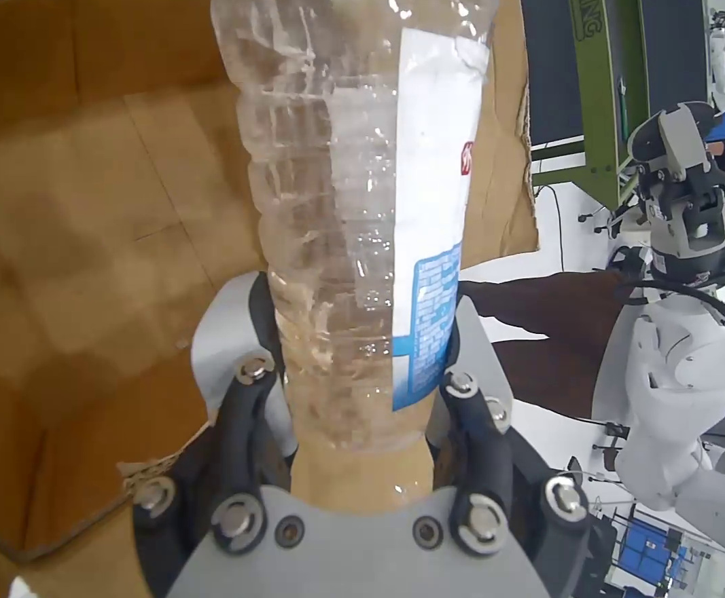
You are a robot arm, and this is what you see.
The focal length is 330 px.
Question: Depth of the bottle located at x=347, y=214 from the viewer, in cm? A rough figure will do. Answer in a sentence.
Answer: The range from the camera to the bottle located at x=347, y=214 is 8 centimetres.

Question: Straight-line distance, the spot at pixel x=234, y=151 to the bottle located at x=347, y=214, in cm? A rough figure will do. Answer in a sentence.
Answer: A straight line from the spot at pixel x=234, y=151 to the bottle located at x=347, y=214 would be 30 centimetres long.

Question: The spot at pixel x=234, y=151 or the spot at pixel x=556, y=301: which one is nearer the camera? Answer in a sentence.
Answer: Between the spot at pixel x=556, y=301 and the spot at pixel x=234, y=151, the nearer to the camera turns out to be the spot at pixel x=234, y=151.

